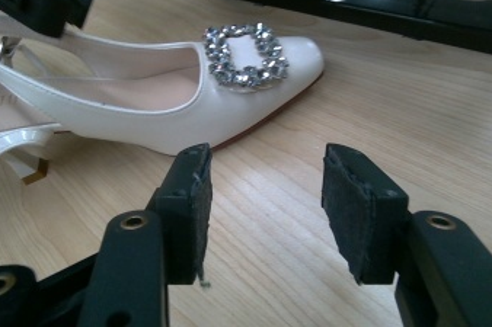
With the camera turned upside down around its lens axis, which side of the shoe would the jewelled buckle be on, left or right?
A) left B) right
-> A
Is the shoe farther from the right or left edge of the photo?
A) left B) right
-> B
